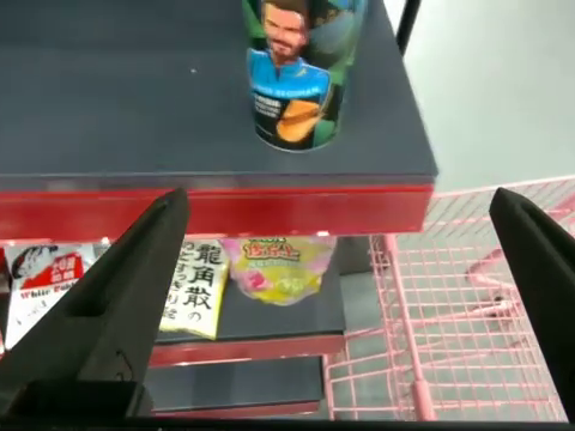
For this image, determine the depth of the point at [313, 150]. Measure in cm. No need to be exact. Answer in JSON.
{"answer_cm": 27}

For this image, determine the depth of the point at [451, 68]. Measure in cm. No need to be exact. Answer in JSON.
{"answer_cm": 181}

For this image, determine the depth of the point at [491, 66]. Measure in cm. No need to be exact. Answer in JSON.
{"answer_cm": 184}

